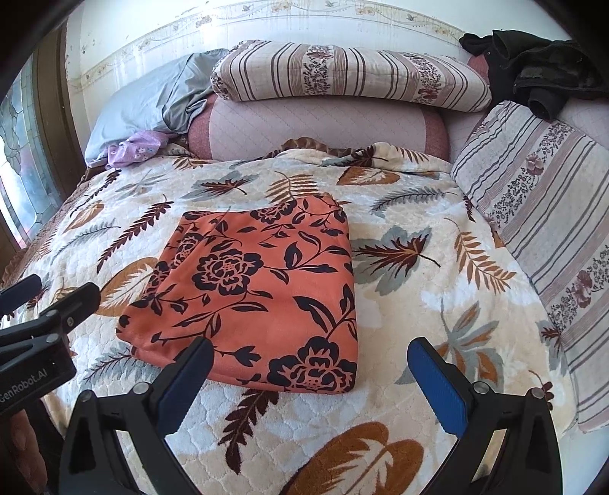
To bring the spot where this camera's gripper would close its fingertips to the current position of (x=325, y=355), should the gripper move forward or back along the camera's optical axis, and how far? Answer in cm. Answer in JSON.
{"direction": "forward", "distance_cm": 6.0}

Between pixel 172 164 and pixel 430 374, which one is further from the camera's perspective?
pixel 172 164

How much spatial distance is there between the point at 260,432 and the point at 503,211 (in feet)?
1.88

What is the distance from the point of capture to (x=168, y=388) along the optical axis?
6.4 cm

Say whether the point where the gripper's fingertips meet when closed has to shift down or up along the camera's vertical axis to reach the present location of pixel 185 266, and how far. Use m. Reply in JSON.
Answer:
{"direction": "up", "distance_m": 0.038}

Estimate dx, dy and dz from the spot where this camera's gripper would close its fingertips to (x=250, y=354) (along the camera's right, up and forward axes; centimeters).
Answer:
(-4.9, -3.5, 5.0)

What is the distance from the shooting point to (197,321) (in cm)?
18.2

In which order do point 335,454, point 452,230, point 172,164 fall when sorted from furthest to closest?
point 172,164 > point 452,230 > point 335,454

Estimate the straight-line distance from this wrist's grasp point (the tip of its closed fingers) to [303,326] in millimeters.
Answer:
70

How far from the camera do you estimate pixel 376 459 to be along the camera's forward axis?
0.15 m

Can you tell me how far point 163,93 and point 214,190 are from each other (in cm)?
49.7

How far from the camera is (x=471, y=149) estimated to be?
438 mm

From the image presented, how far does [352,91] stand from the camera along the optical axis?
1.487ft

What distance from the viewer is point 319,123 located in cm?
52.9

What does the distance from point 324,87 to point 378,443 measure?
2.173 ft

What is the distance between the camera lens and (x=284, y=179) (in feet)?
1.56

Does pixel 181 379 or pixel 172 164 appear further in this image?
pixel 172 164

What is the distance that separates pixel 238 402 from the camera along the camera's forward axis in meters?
0.19

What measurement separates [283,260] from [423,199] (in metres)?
0.36

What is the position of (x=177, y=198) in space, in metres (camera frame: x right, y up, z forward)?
(-0.281, 0.148, 0.427)

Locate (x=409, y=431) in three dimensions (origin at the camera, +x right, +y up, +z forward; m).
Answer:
(0.096, -0.155, 0.166)

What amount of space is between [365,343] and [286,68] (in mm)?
564

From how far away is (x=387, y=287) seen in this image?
291mm

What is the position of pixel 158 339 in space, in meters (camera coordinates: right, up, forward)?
(-0.131, -0.062, 0.166)

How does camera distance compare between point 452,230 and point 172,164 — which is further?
point 172,164

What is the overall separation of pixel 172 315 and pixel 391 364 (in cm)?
22.5

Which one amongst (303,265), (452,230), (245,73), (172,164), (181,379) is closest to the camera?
(181,379)
